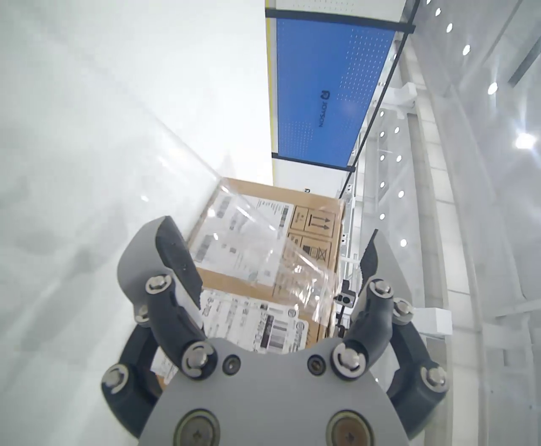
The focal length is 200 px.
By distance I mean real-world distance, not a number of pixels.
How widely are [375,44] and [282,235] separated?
6.607ft

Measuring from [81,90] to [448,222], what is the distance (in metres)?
6.57

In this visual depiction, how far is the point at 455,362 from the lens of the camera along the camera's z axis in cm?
386.4

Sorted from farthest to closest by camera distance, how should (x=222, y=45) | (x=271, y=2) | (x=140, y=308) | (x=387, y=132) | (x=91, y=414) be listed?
(x=387, y=132)
(x=271, y=2)
(x=222, y=45)
(x=91, y=414)
(x=140, y=308)

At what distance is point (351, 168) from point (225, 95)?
2538 mm

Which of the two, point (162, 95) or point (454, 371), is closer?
point (162, 95)

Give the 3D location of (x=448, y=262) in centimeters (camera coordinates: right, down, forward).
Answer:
(410.1, 95.1, 461.7)

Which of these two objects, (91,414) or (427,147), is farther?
(427,147)

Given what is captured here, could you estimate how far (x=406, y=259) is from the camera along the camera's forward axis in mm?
5355

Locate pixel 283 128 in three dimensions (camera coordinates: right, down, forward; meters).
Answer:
(0.101, -1.111, 2.358)

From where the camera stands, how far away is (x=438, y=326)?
4.23m

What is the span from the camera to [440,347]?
450.8 centimetres

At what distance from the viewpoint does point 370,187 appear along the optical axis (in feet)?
22.25

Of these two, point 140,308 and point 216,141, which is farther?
point 216,141

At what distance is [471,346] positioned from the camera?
3.95 meters

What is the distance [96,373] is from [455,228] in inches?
260.70

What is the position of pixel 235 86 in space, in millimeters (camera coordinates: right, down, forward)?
(-51, -174, 253)

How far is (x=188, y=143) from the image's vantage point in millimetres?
191

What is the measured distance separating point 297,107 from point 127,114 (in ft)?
7.54

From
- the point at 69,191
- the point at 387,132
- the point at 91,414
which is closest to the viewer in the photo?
the point at 69,191

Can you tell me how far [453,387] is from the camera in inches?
144.69

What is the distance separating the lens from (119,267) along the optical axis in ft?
0.27

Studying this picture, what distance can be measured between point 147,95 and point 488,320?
20.711 feet
